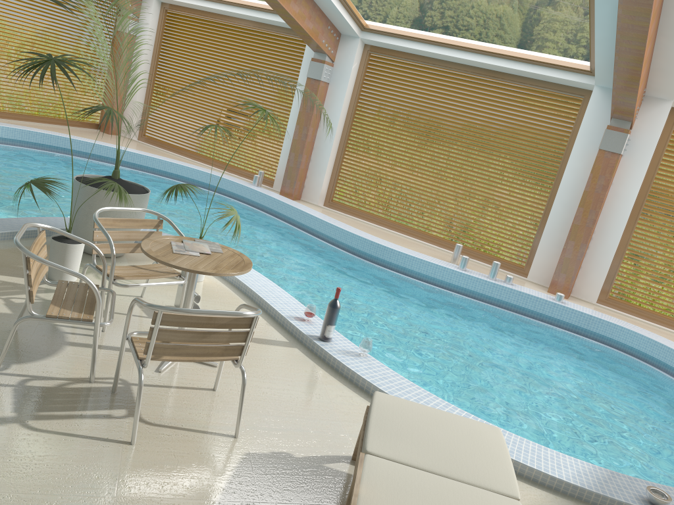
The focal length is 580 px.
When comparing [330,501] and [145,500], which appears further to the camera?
[330,501]

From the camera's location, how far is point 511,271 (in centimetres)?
949

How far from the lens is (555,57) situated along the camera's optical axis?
8688 millimetres

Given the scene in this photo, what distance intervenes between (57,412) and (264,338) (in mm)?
1769

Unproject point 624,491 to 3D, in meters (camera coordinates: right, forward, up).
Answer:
(1.72, 3.49, -1.43)

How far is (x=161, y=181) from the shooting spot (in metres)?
10.6

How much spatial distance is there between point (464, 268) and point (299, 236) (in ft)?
8.67

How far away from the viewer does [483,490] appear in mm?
2491

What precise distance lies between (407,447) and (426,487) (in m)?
0.28

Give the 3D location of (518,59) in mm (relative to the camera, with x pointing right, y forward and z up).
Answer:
(2756, 8871, 2936)

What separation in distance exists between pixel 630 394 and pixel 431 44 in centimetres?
617

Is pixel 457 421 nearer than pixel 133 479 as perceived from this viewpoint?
No

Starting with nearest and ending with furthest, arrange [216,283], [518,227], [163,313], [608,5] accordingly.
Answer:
[163,313] < [216,283] < [608,5] < [518,227]

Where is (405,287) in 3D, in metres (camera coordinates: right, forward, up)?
(0.94, 7.95, -0.48)

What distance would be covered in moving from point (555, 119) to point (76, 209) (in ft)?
23.7

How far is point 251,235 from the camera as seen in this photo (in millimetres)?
8531

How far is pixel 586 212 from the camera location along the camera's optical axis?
8.40 m

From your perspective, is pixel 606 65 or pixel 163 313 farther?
pixel 606 65

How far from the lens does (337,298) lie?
447 centimetres

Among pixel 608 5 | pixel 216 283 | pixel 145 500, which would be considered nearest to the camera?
pixel 145 500

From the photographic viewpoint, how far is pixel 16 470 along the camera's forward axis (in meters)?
2.50

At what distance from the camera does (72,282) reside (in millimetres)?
3646

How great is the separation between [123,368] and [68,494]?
3.75 ft
